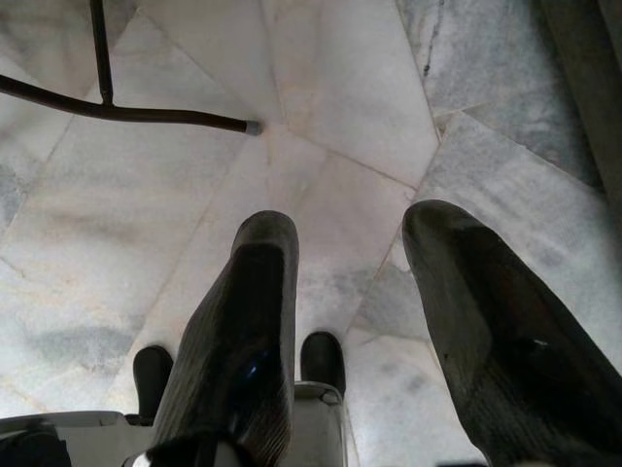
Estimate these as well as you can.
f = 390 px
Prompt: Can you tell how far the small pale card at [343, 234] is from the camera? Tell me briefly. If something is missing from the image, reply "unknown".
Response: unknown

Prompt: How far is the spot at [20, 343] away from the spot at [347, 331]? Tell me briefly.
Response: Looks like 57.4cm.

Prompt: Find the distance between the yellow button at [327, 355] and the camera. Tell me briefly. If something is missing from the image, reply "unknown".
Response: unknown

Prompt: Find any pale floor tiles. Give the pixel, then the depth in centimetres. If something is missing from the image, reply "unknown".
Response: [321, 125], 69.1cm

